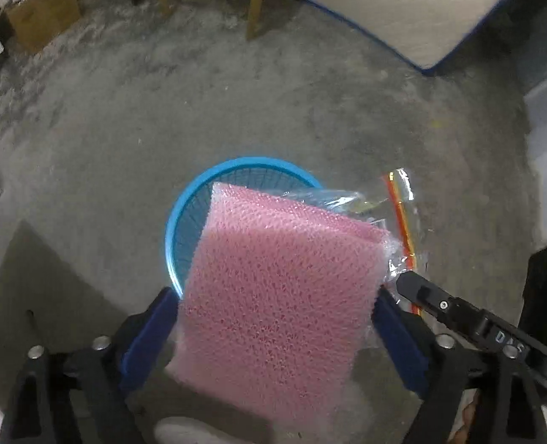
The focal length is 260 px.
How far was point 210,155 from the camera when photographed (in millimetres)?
588

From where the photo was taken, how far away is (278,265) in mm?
105

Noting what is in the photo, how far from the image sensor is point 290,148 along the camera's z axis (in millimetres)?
627

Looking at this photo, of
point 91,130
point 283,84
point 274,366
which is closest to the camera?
point 274,366

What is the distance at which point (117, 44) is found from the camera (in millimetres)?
617

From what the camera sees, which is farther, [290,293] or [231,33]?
[231,33]

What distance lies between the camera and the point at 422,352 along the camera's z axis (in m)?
0.07

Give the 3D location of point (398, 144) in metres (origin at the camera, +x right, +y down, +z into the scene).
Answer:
(0.383, -0.236, 0.701)

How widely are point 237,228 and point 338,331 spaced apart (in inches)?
2.41

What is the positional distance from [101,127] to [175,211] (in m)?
0.47

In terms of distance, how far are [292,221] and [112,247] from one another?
0.54 meters

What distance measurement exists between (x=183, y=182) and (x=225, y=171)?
0.24 m

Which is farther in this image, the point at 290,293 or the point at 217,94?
the point at 217,94

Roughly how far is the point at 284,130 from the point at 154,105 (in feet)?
1.17

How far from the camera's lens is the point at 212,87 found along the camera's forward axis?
631 mm

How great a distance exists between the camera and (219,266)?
0.11m

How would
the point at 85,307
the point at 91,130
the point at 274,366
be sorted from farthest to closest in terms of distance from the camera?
the point at 91,130
the point at 85,307
the point at 274,366

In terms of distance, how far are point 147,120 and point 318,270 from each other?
2.141ft

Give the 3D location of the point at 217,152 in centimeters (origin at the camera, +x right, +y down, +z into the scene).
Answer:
(-13.3, -16.6, 59.3)

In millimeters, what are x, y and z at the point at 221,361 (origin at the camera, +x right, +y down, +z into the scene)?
(-22, 60, 99)

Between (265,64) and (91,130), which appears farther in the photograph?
(265,64)

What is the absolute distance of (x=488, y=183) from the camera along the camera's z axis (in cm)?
77.5

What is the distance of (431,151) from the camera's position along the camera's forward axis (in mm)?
726
